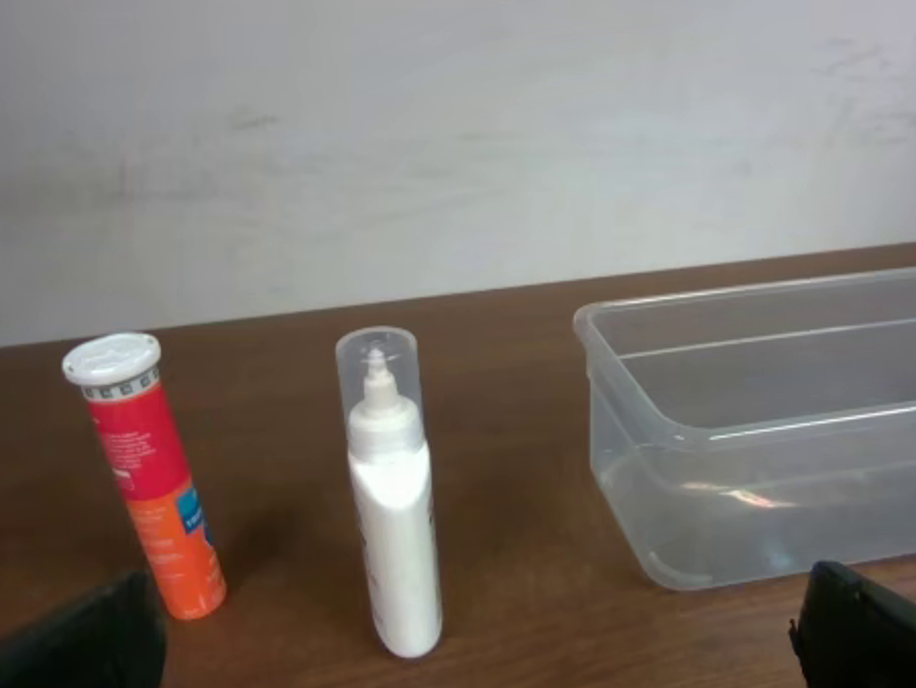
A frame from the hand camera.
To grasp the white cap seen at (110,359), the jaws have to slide left.
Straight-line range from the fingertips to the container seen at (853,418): 9.0 in.
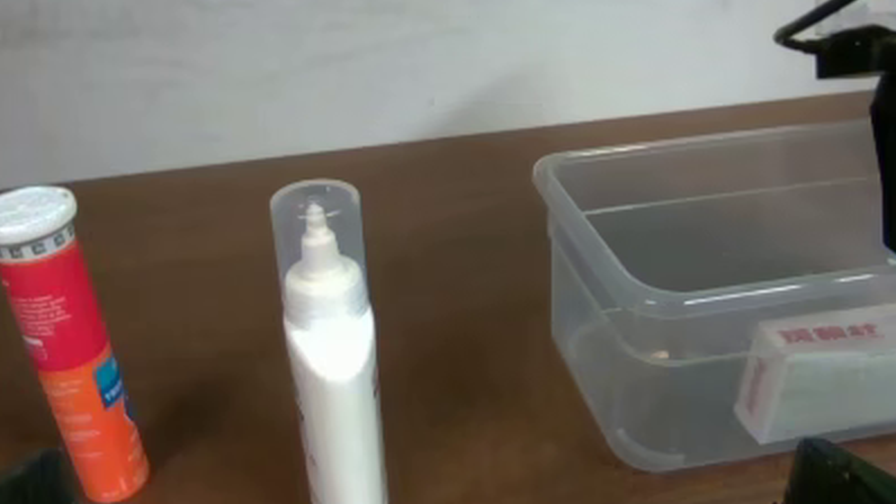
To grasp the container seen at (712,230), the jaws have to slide right.
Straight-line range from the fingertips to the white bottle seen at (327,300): 5.8 in.
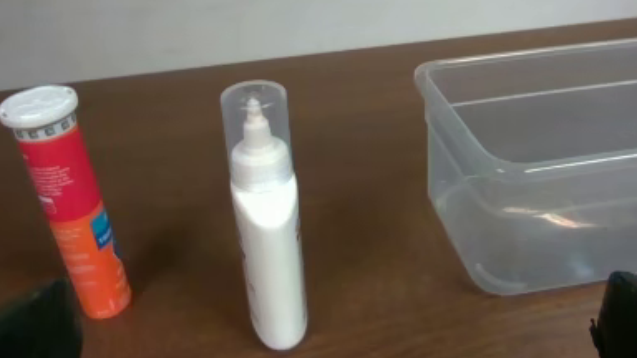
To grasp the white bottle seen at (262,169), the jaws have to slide left.
